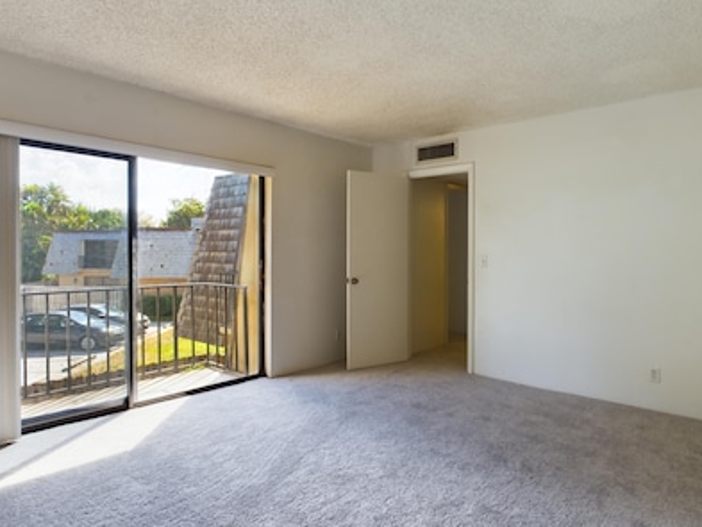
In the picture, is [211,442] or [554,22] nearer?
[554,22]

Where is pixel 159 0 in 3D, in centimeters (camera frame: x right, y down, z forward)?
(-92, -127, 225)

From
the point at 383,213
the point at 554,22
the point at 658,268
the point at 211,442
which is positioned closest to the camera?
the point at 554,22

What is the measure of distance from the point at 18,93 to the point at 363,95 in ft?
7.49

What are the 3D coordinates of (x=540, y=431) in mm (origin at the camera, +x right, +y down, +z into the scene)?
(1282, 1133, 3003)

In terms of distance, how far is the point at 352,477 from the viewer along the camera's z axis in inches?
94.1

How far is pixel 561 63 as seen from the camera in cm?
290

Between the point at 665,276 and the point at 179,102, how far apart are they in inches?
158

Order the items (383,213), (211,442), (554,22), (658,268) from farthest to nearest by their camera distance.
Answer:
(383,213)
(658,268)
(211,442)
(554,22)

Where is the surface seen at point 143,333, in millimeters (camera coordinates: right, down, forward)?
(-1918, 652, 4277)

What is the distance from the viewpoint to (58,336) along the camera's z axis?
384 centimetres

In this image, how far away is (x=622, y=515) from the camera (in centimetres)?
201

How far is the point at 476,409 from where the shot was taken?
3.42m

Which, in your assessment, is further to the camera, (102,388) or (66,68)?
(102,388)

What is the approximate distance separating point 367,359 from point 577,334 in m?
2.03

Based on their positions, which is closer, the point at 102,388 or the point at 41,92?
the point at 41,92

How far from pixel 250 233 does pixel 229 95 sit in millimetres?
1494

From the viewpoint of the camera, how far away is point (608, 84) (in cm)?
323

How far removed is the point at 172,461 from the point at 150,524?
64cm

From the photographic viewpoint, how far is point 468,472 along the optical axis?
7.98 feet

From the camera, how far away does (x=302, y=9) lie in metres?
2.30

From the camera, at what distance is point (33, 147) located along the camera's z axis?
3.12 m

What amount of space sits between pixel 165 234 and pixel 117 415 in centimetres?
166
